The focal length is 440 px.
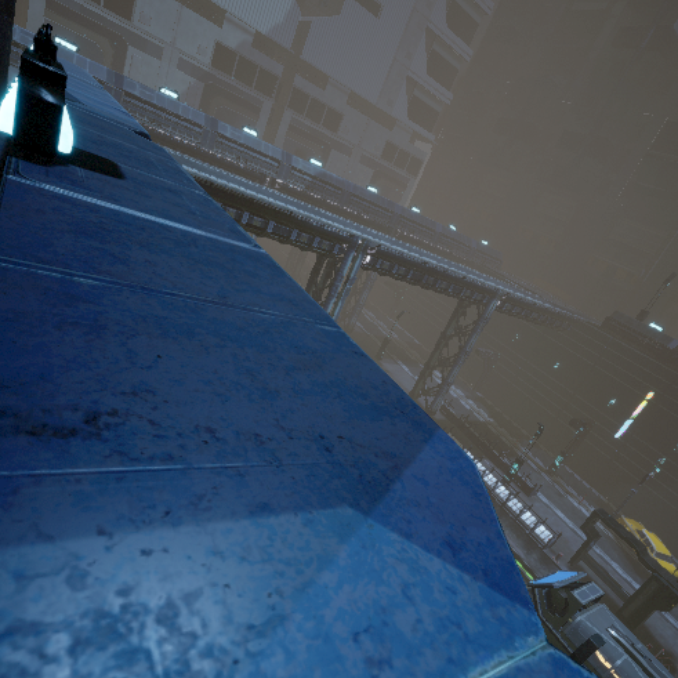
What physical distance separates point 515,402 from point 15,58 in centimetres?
4594

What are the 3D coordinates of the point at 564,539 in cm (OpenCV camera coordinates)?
(1508, 1342, 2763)

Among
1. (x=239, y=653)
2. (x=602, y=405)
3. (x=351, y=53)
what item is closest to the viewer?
(x=239, y=653)

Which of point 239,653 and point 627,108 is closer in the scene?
point 239,653

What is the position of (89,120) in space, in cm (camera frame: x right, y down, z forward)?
(-234, -204, 453)

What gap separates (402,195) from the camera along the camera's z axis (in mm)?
73352

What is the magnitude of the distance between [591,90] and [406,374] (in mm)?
43933

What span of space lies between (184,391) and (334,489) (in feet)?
1.38

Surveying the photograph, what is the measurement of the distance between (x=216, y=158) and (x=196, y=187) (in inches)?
1324

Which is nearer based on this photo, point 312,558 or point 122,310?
point 312,558

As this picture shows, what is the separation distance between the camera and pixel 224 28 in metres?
52.6

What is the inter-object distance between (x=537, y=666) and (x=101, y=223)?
2066 millimetres

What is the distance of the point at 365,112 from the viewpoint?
67.3 meters

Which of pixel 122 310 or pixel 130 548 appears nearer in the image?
pixel 130 548

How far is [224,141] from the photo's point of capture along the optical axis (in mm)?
33641

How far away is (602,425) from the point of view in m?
37.3

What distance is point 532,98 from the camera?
205ft

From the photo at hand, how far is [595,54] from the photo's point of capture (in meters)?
60.0

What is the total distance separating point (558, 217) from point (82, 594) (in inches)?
2705

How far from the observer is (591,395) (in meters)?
38.6

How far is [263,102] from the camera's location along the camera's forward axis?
5782cm

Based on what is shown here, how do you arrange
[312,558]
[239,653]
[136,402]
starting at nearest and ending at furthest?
[239,653]
[312,558]
[136,402]

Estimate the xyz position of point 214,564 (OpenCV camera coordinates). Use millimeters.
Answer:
(-188, 344, 659)
